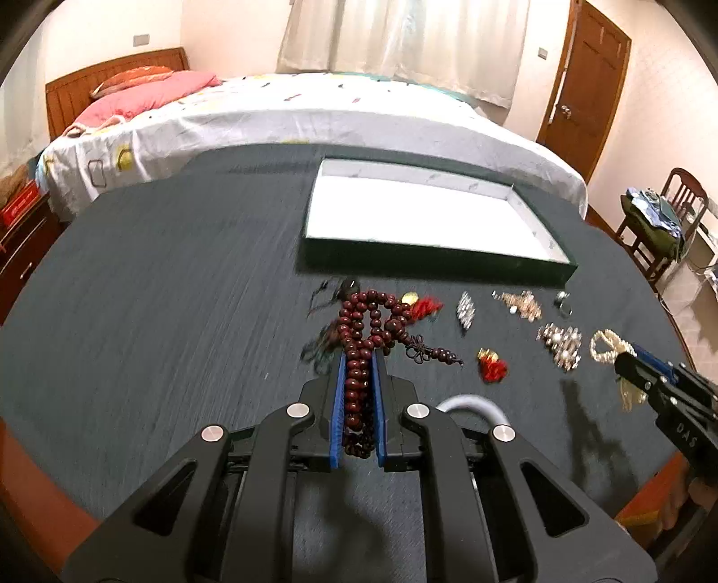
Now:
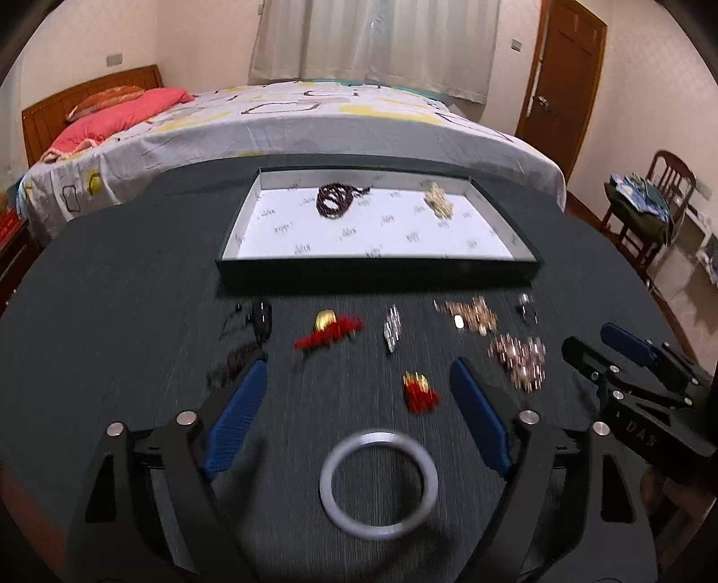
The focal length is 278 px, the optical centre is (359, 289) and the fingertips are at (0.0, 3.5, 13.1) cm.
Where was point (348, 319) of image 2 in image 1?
[429, 301]
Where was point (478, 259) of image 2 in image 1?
[528, 258]
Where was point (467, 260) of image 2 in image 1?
[520, 258]
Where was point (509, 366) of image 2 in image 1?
[553, 348]
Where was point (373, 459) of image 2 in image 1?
[461, 420]
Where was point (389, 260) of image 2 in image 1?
[458, 252]
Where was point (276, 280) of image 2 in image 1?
[361, 261]
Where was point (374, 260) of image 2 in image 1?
[450, 251]
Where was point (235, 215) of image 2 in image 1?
[310, 197]
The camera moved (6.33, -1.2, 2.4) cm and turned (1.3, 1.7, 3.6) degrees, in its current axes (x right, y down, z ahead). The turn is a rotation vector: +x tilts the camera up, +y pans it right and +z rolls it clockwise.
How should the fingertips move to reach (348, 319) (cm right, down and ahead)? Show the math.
Match in image 1: (429, 301)
Lens distortion: small
Corrected for the turn = (429, 301) rotated by (-1.3, -1.7, -3.6) degrees = (421, 303)
Parallax in x = 421 - 348 = 73 px
Pixels from centre = 421 - 359 = 62 px
Depth = (focal length * move right - pixels from centre * move ahead) / parallax = (278 * 6.33 - 62 * 2.4) / 73 = (1759.74 - 148.8) / 73 = 1610.94 / 73 = 22.1 cm
Right of the camera = (x - centre x) * depth / focal length = (348 - 359) * 22.1 / 278 = -0.9 cm
Down from the camera = (y - centre y) * depth / focal length = (319 - 289) * 22.1 / 278 = 2.4 cm
Offset = (right, down, depth) - fingertips = (-0.9, 2.4, 22.1) - (0.0, 3.5, 13.1) = (-0.9, -1.1, 9.0) cm
If I closed now, would that point be between the fingertips? no
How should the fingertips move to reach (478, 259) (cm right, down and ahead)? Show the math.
Match in image 1: (528, 258)
Lens distortion: too large to triangulate
Estimated depth ≈ 24.0 cm
Right of the camera ≈ 11.1 cm
Down from the camera ≈ -2.8 cm
Offset = (right, down, depth) - fingertips = (11.1, -2.8, 24.0) - (0.0, 3.5, 13.1) = (11.1, -6.3, 10.9) cm
If I closed now, would that point be between the fingertips? no
